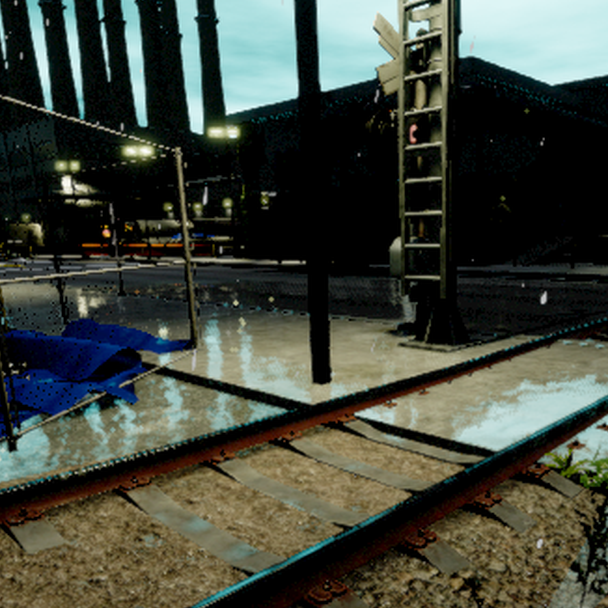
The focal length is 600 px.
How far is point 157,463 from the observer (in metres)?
4.70

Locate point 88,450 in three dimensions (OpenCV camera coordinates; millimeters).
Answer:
(-1995, 1424, 5828)

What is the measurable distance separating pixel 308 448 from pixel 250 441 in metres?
0.51

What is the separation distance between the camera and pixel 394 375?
7.62m

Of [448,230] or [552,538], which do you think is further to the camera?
[448,230]

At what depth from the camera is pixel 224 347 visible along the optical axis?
10189 mm

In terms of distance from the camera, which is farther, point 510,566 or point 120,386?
point 120,386

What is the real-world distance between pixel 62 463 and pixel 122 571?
2.42 m

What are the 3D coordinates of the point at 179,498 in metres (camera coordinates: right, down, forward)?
(-0.88, 1.43, 4.32)

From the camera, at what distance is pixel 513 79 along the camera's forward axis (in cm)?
3472

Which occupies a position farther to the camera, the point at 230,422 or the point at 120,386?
the point at 120,386

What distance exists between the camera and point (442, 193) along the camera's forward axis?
8.71 metres

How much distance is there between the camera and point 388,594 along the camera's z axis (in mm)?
2896

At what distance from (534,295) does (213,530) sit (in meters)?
17.6

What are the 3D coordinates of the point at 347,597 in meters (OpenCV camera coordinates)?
(0.22, 1.48, 2.82)

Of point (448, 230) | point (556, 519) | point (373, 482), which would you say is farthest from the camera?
point (448, 230)

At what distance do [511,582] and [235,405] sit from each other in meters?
4.55

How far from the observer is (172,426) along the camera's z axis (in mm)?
6445

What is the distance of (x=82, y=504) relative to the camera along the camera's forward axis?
14.1 ft

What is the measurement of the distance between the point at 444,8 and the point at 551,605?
7903 millimetres

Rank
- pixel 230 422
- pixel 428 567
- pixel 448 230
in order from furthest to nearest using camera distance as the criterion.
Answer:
pixel 448 230
pixel 230 422
pixel 428 567

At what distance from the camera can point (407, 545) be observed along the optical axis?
3284 millimetres

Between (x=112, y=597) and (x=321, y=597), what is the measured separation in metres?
1.12
